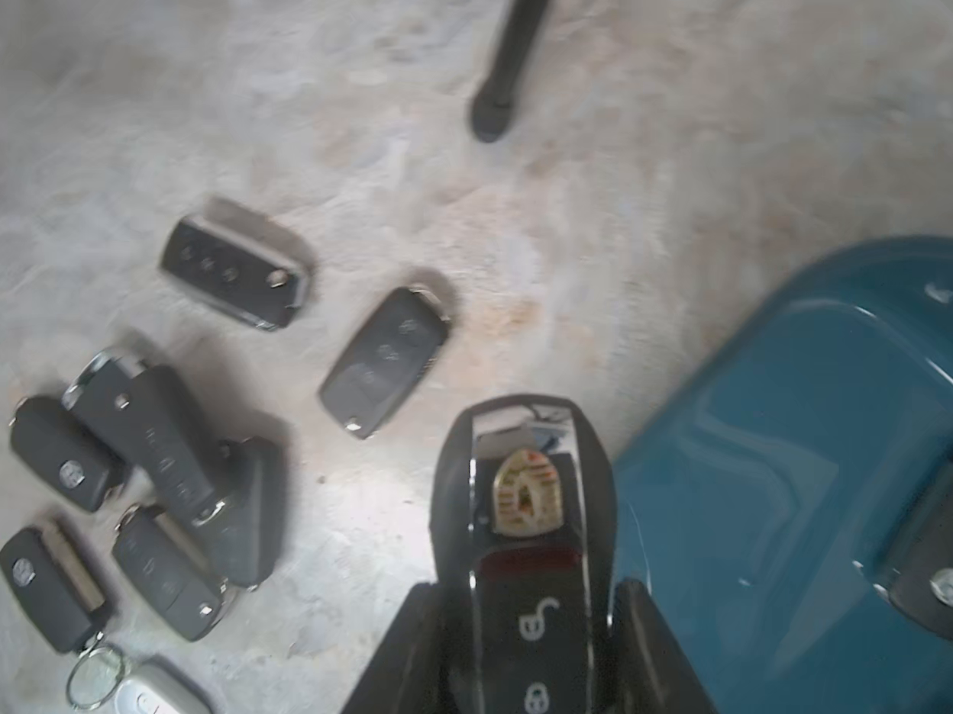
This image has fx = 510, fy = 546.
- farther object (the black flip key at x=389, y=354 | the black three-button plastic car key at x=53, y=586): the black three-button plastic car key
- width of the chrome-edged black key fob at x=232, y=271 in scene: 4 centimetres
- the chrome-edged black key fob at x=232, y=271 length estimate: 7 centimetres
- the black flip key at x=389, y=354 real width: 3 centimetres
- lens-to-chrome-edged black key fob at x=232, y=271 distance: 24 centimetres
